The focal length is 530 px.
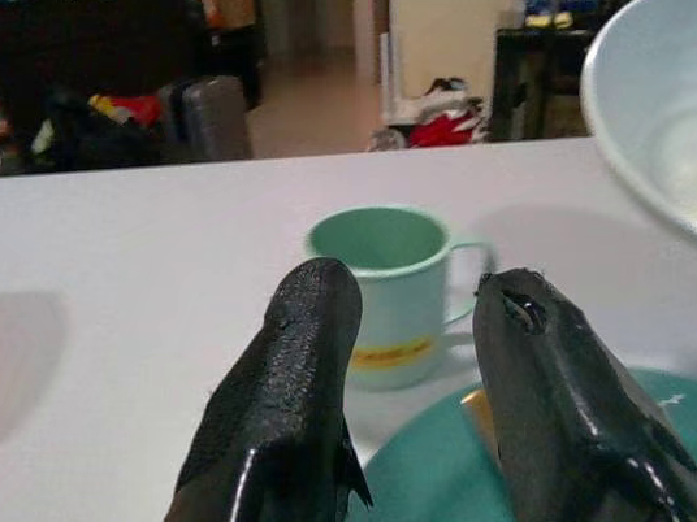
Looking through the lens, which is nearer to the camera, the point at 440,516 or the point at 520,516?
the point at 520,516

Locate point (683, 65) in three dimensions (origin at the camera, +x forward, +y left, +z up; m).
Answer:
(0.243, -0.160, 0.094)

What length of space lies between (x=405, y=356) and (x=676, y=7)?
21.0cm

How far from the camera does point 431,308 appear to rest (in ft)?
0.882

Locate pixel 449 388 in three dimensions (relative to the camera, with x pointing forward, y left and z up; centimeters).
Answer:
(28.4, -5.4, -6.8)

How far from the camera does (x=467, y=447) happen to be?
0.705 ft

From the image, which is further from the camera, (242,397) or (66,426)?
(66,426)

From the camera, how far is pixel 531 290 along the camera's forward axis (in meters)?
0.078

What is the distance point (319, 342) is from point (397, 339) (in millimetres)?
200

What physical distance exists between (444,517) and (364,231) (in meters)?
0.168

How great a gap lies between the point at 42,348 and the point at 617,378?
0.365m

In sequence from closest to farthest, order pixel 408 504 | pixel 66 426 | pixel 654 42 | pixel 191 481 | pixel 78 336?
pixel 191 481 → pixel 408 504 → pixel 654 42 → pixel 66 426 → pixel 78 336

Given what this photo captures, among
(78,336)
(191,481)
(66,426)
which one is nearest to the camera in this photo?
(191,481)

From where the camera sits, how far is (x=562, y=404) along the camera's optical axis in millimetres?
63

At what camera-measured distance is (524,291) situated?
0.078 m

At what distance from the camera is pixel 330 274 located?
8.4 cm

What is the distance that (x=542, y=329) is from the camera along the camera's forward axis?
0.236ft

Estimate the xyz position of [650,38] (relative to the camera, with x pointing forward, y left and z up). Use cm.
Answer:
(23.5, -14.0, 10.3)

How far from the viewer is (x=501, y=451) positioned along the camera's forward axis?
0.079 m

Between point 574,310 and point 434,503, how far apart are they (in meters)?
0.148

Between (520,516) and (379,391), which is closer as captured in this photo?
(520,516)

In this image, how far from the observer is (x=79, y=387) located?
1.023 feet

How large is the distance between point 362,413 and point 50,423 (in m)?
0.165
